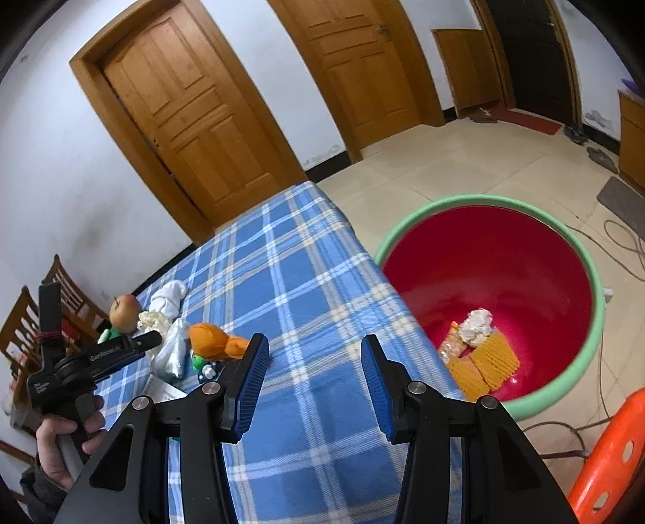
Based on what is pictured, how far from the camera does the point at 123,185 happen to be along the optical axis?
1.27 meters

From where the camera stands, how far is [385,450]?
0.387 feet

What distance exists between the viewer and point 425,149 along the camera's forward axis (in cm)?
148.9

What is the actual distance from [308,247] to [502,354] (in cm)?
33.6

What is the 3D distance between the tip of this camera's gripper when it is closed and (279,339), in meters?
0.09

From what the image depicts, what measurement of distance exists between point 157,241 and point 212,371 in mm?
1854

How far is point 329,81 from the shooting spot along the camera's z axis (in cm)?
132.1

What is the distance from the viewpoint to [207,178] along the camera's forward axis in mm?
1733

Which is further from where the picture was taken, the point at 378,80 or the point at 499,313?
the point at 378,80

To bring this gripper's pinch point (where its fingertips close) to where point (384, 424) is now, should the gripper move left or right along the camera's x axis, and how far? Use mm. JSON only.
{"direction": "right", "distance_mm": 22}

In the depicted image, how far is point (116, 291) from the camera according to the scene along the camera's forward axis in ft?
5.66

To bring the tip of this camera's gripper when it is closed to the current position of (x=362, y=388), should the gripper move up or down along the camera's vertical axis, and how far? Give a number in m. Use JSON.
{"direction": "down", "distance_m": 0.039}

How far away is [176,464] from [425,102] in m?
2.45

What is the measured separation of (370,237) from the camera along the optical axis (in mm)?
1124

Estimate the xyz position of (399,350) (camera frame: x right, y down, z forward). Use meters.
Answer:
(0.056, 0.052, 0.160)

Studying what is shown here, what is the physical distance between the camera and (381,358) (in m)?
0.09

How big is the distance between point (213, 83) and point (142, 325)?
180.8 centimetres

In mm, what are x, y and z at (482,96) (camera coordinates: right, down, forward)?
(1577, -1718, 1508)

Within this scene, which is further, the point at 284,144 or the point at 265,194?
the point at 265,194

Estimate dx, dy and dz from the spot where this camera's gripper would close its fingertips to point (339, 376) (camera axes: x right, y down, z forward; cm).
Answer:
(1.4, 3.5, 3.7)

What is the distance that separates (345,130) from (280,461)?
1867mm

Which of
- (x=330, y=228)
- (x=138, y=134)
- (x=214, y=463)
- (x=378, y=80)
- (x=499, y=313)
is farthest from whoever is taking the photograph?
(x=378, y=80)

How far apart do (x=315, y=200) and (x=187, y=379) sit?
0.963ft

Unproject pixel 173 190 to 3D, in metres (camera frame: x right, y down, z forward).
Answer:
(-1.083, -0.648, 1.579)

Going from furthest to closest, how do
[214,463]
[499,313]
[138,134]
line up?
[138,134] > [499,313] > [214,463]

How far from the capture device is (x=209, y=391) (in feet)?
0.23

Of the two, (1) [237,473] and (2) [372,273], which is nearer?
(1) [237,473]
